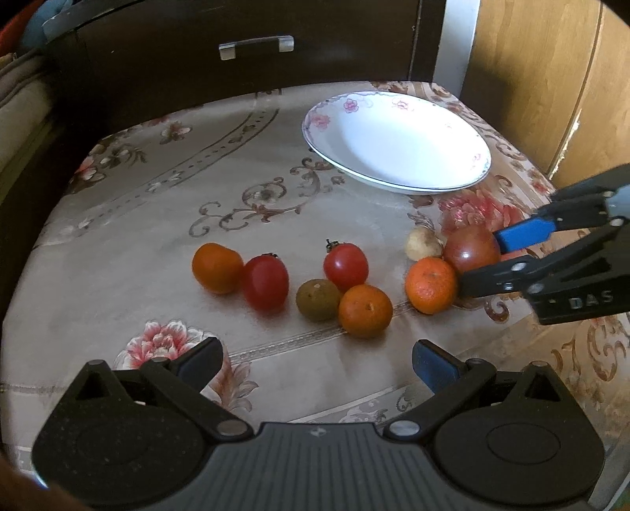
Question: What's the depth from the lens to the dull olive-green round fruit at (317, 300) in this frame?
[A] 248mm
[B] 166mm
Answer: [B]

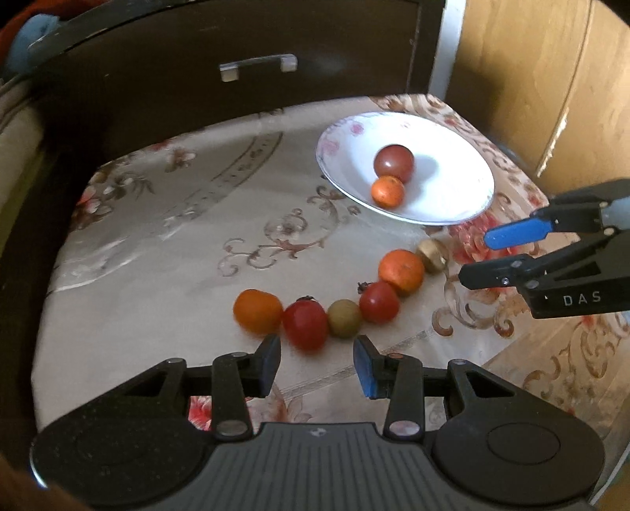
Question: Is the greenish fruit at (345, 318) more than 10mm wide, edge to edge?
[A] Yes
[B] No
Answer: [A]

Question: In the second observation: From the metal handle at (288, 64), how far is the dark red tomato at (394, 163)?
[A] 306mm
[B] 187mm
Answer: [B]

